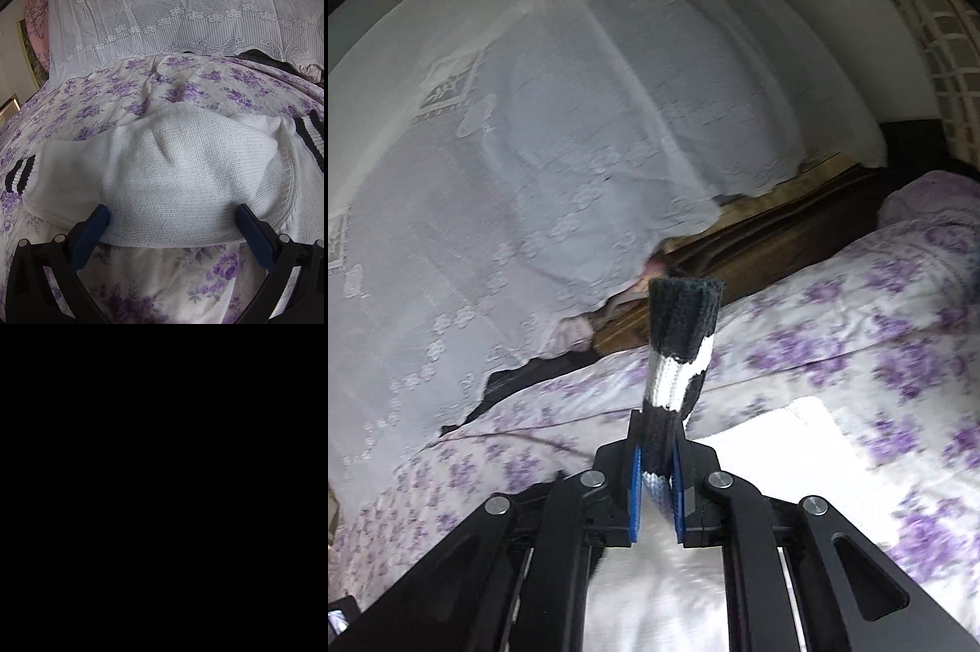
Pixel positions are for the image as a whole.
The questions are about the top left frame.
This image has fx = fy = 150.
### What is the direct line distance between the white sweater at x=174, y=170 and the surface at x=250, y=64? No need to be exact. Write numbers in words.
three hundred fifty-six millimetres

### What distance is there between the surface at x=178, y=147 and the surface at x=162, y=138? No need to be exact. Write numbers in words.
sixteen millimetres

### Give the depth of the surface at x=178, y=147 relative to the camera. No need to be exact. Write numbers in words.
one hundred eighteen millimetres

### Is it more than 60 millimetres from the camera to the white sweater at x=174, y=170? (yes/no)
yes

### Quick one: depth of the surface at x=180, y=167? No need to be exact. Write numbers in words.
one hundred fourteen millimetres

